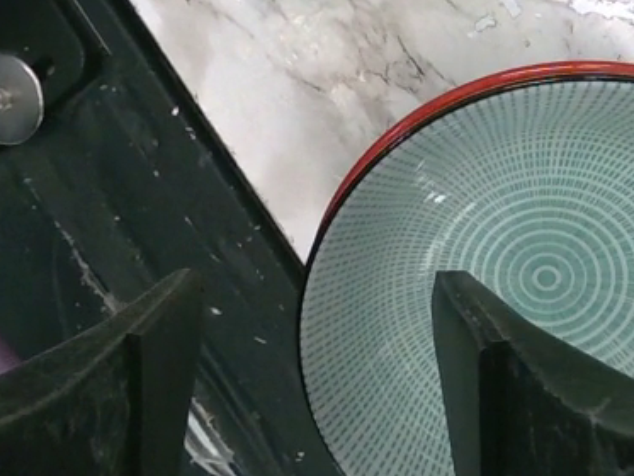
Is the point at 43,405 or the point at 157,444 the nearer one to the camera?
the point at 43,405

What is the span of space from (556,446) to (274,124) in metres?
0.152

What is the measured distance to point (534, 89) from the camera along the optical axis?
0.115m

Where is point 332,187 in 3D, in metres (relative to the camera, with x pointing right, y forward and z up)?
(0.005, 0.205, 0.016)

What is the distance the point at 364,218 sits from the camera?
0.444 feet

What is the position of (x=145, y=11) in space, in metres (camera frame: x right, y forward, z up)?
(-0.053, 0.204, 0.070)

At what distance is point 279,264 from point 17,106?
99mm

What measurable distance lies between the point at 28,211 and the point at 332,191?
108 mm

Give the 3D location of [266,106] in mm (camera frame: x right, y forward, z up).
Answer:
(-15, 203, 40)

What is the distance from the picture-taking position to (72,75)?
0.210 meters

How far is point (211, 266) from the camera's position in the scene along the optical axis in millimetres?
225

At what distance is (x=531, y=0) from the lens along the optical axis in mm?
175

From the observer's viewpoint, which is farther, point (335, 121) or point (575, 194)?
point (335, 121)

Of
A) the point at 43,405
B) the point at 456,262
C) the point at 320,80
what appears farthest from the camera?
the point at 320,80

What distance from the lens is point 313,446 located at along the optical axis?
0.769 feet

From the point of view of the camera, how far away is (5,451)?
64 millimetres

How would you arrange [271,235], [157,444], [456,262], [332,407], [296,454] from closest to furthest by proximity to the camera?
[157,444]
[332,407]
[456,262]
[271,235]
[296,454]

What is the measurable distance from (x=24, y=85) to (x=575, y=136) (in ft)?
0.551

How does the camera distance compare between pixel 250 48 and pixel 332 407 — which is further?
pixel 250 48

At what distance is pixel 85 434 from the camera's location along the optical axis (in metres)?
0.083

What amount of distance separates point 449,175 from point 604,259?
5.0cm

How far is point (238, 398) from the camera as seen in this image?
0.776ft

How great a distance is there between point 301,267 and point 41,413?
0.475 ft
